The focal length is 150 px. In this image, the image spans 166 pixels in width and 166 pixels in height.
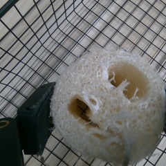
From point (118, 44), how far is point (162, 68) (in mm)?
57

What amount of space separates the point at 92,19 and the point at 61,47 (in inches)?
1.89

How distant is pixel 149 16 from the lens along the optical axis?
0.172 m

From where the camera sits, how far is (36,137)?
0.231ft

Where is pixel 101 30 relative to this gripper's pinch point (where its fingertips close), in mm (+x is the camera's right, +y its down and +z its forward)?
(5, -67, 55)

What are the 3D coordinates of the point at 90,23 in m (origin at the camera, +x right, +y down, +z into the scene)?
(0.009, -0.068, 0.169)

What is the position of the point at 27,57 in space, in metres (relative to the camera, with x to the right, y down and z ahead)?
(-0.059, -0.027, 0.162)

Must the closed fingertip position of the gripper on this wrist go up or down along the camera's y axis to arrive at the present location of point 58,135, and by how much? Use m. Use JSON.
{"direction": "down", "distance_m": 0.045}

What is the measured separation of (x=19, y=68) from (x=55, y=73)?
0.123 feet

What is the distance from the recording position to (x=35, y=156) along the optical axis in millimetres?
149

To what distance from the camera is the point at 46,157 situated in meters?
0.149

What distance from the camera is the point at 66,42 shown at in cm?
16.5

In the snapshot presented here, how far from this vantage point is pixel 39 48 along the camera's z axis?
163 mm

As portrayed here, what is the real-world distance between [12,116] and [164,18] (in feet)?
0.660

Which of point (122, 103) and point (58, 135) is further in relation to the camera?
point (58, 135)

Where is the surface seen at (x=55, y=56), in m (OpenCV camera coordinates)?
(-0.029, -0.028, 0.161)

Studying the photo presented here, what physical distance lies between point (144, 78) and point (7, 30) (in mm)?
155

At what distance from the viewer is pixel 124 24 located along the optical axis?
17.0cm

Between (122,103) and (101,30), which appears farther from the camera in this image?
(101,30)

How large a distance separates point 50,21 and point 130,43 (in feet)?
0.302

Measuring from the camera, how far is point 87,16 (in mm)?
170

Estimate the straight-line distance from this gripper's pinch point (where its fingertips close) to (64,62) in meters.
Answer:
0.068

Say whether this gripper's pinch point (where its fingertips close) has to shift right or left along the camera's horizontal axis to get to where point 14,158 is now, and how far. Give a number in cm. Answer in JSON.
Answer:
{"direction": "left", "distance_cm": 3.8}

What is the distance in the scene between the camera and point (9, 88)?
0.516ft

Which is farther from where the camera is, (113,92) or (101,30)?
(101,30)
